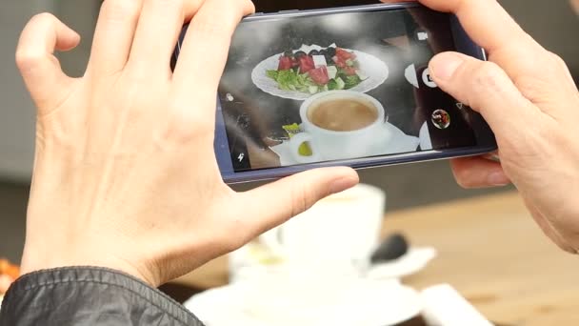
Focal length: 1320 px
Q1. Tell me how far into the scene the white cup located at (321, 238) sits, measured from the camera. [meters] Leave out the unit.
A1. 0.806

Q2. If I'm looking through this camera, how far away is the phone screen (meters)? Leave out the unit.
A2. 0.650

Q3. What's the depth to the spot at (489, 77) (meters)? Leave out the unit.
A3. 0.614

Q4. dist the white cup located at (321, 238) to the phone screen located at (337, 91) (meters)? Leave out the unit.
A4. 0.176

